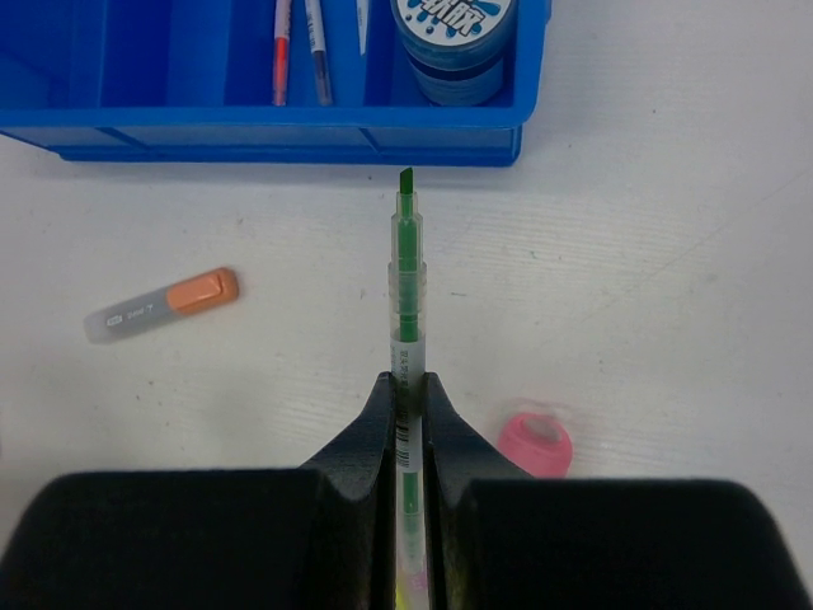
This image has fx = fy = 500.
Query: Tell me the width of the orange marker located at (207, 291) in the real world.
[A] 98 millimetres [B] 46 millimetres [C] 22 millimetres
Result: [C]
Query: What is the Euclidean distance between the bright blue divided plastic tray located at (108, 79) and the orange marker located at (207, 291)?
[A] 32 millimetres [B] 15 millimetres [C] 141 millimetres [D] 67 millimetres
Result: [C]
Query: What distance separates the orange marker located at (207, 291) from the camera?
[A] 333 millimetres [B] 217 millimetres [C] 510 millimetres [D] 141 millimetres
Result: [A]
